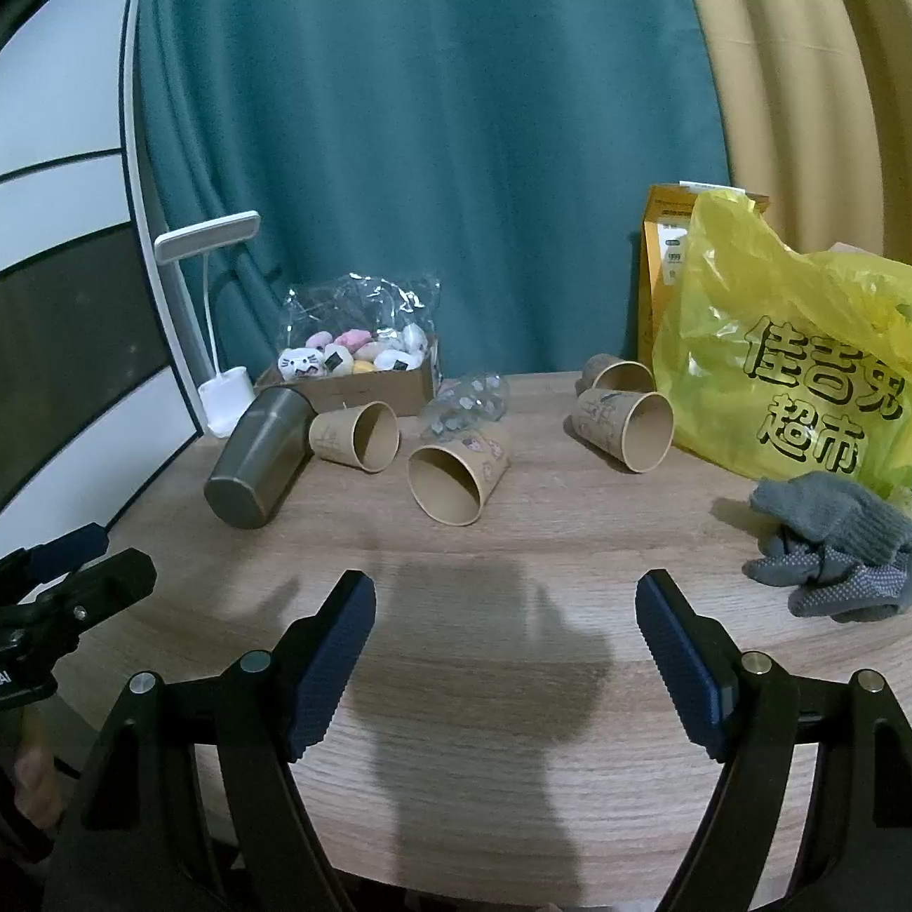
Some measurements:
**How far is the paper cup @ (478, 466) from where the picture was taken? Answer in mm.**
Estimated at 334 mm.

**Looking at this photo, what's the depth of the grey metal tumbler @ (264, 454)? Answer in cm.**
Around 37.3 cm.

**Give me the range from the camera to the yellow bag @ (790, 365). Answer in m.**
I'd say 0.323 m.

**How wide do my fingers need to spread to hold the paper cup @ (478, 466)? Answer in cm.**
Around 9.0 cm across.

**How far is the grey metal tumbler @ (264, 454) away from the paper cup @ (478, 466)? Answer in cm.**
~21.8 cm

